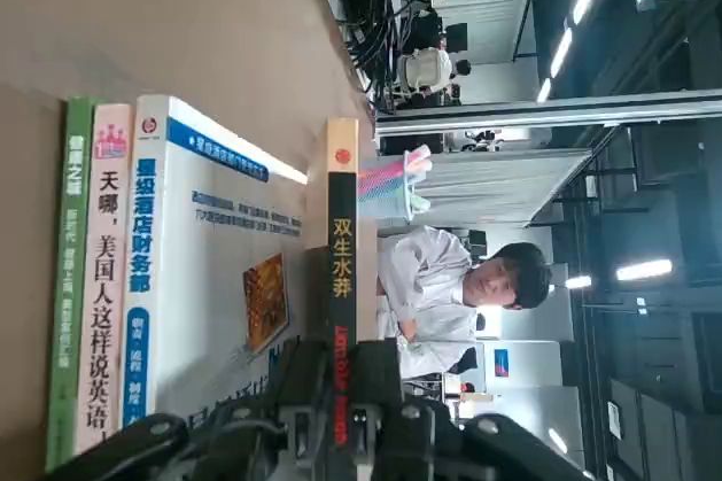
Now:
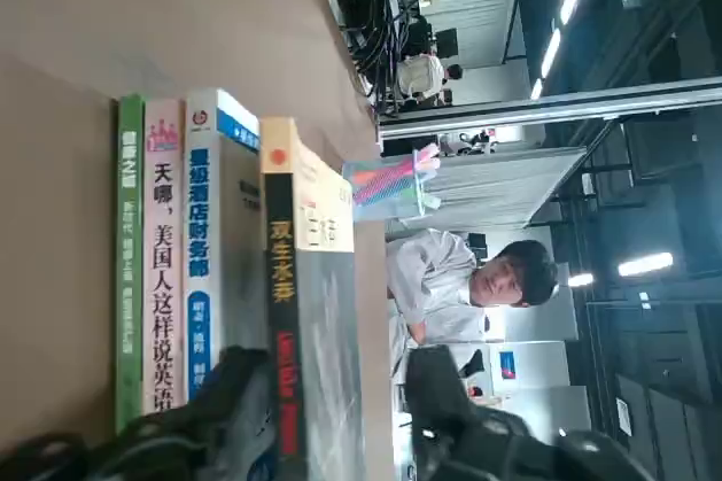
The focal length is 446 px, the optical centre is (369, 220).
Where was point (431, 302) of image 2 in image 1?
[423, 300]
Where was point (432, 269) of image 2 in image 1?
[425, 267]
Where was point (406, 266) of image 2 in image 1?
[400, 263]
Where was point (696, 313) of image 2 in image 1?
[692, 321]
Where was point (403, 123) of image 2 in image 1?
[402, 120]
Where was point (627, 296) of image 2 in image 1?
[624, 301]
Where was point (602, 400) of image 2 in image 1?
[593, 402]
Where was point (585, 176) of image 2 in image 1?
[589, 178]
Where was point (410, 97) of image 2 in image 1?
[417, 90]
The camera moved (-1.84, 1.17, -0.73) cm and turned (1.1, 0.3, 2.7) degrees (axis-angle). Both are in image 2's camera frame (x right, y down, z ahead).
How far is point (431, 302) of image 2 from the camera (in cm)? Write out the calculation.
Same point in image 1: (423, 300)
Lens distortion: small
With the camera's turn undone = (423, 300) rotated by (-1.1, -0.3, -2.7) degrees = (425, 306)
Parallax in x = 425 - 431 = -6 px, too small to triangulate
Depth: about 135.2 cm
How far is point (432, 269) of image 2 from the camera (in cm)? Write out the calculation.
Same point in image 1: (425, 267)
Lens distortion: small
With the camera's turn undone = (425, 267) rotated by (-1.1, -0.3, -2.7) degrees = (425, 273)
Parallax in x = 425 - 432 = -7 px, too small to triangulate
Depth: about 135.5 cm
